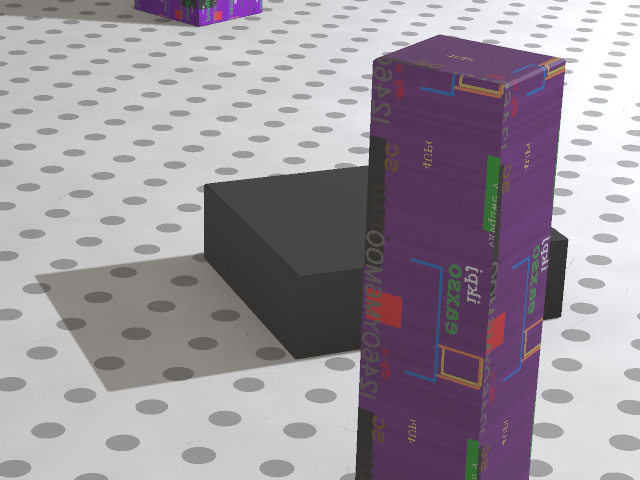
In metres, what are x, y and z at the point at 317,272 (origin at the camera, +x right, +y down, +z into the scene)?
(-0.001, 0.014, 0.688)

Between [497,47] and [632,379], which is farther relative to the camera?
[632,379]

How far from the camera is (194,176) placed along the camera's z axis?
3.004 feet

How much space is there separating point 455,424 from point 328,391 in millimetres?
216

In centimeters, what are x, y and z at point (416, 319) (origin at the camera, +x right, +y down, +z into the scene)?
(2.7, 2.3, 45.7)

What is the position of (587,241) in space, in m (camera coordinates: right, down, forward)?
(0.140, 0.001, 0.840)

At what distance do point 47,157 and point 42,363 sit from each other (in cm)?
27.2

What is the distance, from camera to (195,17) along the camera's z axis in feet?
4.029

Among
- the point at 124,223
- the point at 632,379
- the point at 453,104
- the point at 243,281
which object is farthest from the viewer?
the point at 124,223

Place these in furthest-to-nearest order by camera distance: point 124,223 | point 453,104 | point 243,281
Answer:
point 124,223, point 243,281, point 453,104

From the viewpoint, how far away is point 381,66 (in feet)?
1.439

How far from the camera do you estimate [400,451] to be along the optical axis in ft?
1.559

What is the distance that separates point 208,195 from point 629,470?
0.864ft

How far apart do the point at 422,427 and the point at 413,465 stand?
0.045 feet

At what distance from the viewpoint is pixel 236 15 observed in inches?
49.42

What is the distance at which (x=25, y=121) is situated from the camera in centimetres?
100.1

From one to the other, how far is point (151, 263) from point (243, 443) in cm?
18.7

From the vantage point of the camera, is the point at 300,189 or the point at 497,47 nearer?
the point at 497,47

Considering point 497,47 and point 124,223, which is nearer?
point 497,47

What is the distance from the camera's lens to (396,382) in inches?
18.44

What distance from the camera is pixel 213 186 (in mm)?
783

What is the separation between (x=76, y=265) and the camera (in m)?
0.791

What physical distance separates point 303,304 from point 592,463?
0.144 meters
